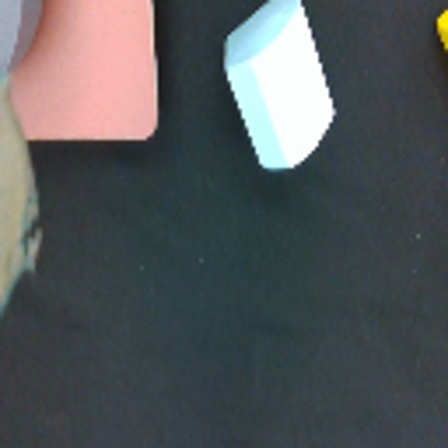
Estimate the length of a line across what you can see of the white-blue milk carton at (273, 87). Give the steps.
Physical size: about 5.0 cm
Edges: (235, 100), (321, 71)
Size in the image = sqrt((321 - 235)^2 + (100 - 71)^2) = 91 px
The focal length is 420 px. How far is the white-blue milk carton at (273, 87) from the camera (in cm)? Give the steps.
Depth = focal length * physical size / size in the image = 420 * 5.0 / 91 = 23.1 cm
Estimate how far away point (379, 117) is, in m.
0.293
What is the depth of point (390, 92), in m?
0.288
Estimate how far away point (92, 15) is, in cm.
25.8
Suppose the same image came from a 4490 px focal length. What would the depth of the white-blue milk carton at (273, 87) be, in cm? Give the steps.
Depth = focal length * physical size / size in the image = 4490 * 5.0 / 91 = 246.7 cm
